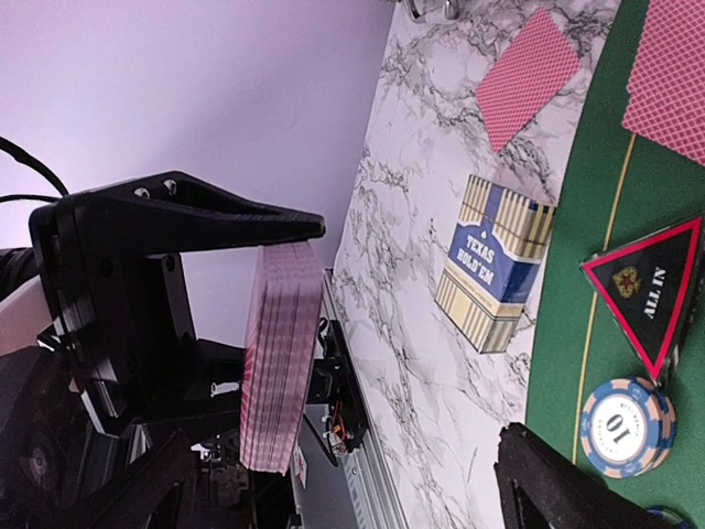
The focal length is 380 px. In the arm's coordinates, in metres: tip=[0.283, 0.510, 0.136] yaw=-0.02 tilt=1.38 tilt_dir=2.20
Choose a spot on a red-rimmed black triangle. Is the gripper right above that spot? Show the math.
Red-rimmed black triangle: at (642, 278)
Where the gripper would land: (347, 453)
Error right in the picture ≈ 0.035 m
Error up in the picture ≈ 0.049 m
Picture right, in the arm's axes = (cos(yaw), sin(yaw)) = (cos(-0.02), sin(-0.02)) = (1.000, -0.020)
Picture up, in the arm's axes = (-sin(yaw), cos(yaw)) = (0.020, 1.000)
Move = error right * picture right + error up * picture up = 0.035 * (1.000, -0.020) + 0.049 * (0.020, 1.000) = (0.036, 0.048) m
Goal = tip + move = (0.283, 0.510) + (0.036, 0.048) = (0.319, 0.558) m
Distance to move = sqrt(0.036^2 + 0.048^2) = 0.060 m
Lined up (within 0.02 m)? 0.060 >= 0.02, so no
